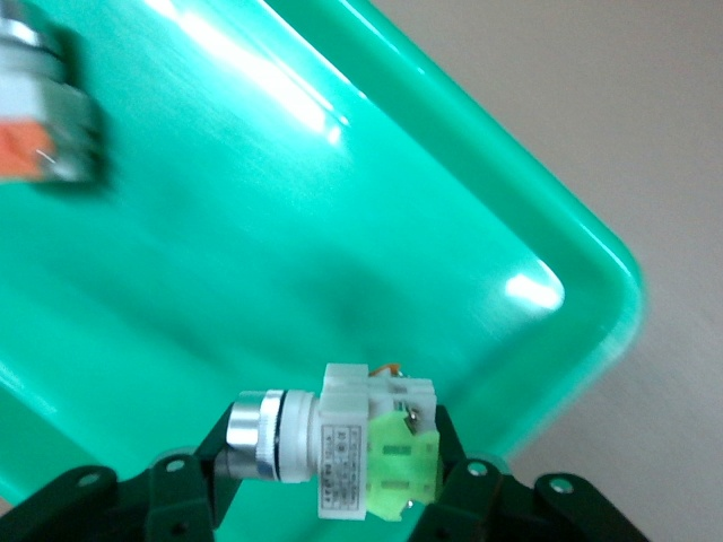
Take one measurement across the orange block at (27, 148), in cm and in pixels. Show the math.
True size ~ 2.1 cm
Opposite edges: (27, 120), (27, 180)
Apparent size = 180 - 120 = 60 px
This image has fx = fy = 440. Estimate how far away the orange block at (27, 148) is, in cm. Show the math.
Depth = focal length * true size / apparent size = 440 * 2.1 / 60 = 15.4 cm
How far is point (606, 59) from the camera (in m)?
0.169
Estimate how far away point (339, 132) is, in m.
0.178
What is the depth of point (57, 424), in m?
0.210
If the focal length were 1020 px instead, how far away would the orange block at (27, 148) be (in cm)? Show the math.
Depth = focal length * true size / apparent size = 1020 * 2.1 / 60 = 35.7 cm
